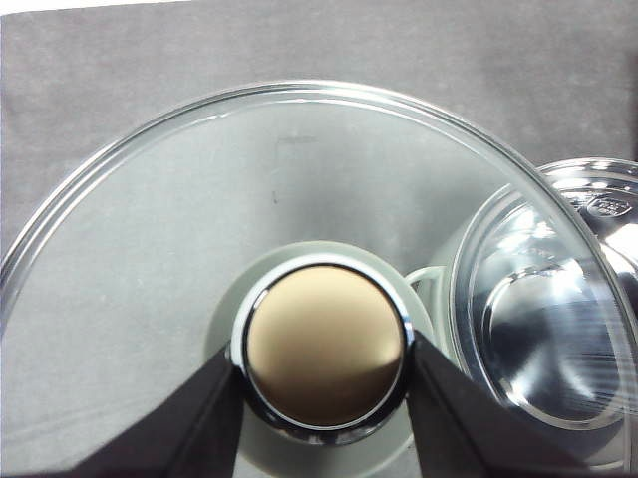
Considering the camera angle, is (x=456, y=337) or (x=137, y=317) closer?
(x=456, y=337)

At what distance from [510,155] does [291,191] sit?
0.33m

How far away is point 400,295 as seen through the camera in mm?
114

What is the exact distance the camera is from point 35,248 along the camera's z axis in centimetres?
15.0

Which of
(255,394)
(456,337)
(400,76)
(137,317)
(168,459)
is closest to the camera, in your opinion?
(168,459)

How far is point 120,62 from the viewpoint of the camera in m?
0.54

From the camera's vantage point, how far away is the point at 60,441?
385mm

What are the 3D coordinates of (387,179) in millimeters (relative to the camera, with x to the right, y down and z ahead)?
(60, -63, 488)

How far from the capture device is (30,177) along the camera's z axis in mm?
482

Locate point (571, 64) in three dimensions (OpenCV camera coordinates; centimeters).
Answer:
(28.9, -21.0, 54.8)

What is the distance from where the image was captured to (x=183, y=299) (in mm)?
435

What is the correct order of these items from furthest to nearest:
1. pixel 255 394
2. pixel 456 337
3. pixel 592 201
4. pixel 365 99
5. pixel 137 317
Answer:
1. pixel 137 317
2. pixel 592 201
3. pixel 456 337
4. pixel 365 99
5. pixel 255 394

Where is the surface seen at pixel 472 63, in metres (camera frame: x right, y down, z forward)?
(0.168, -0.211, 0.547)

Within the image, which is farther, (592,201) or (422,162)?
(422,162)

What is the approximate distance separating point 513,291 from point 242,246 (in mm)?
259

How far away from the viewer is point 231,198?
47.6cm

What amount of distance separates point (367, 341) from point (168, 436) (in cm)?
4.6

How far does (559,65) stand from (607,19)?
0.361 feet

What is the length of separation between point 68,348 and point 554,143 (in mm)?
536

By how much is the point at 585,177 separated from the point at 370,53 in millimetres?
311

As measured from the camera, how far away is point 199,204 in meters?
0.47

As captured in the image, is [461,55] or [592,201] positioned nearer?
[592,201]

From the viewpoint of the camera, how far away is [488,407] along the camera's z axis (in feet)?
0.26
